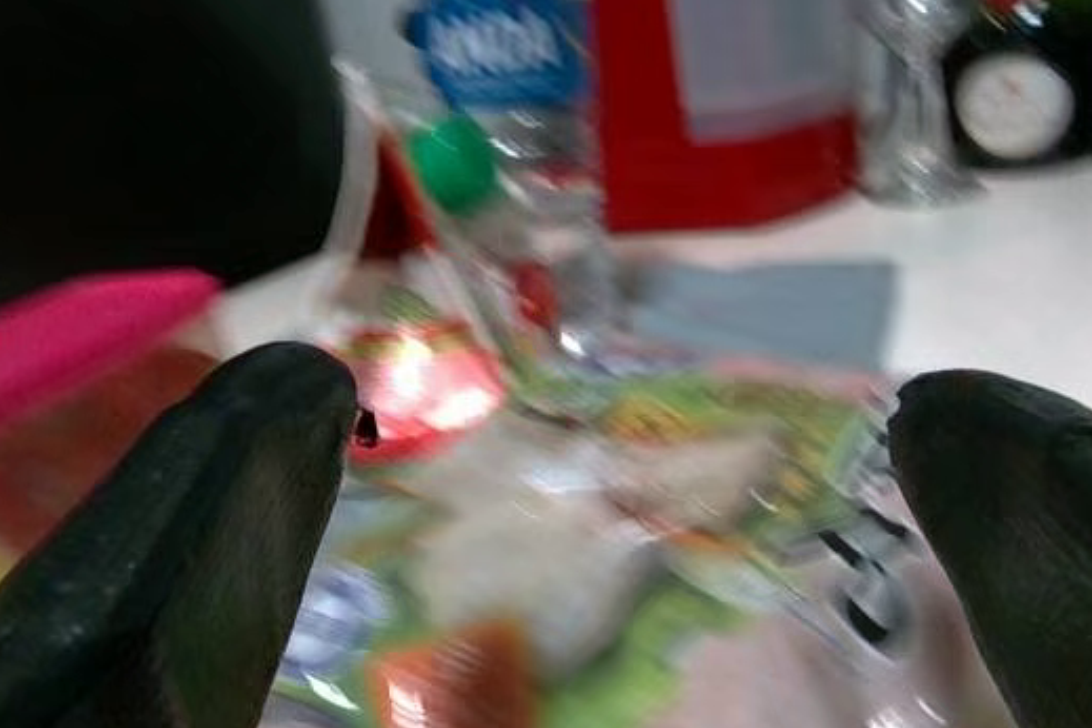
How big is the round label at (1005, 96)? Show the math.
Real size ≈ 6.2 cm
Edge pixels: (974, 65), (1053, 144)
Size in pixels = √((1053 − 974)² + (144 − 65)²) = 112 px
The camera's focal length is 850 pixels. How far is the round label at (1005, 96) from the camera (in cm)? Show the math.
Depth = focal length × real size ÷ size in pixels = 850 × 6.2 ÷ 112 = 47.1 cm
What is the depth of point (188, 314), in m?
0.23
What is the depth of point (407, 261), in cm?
24.1
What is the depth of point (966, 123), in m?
0.48
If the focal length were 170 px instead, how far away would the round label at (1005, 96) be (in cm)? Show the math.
Depth = focal length × real size ÷ size in pixels = 170 × 6.2 ÷ 112 = 9.4 cm
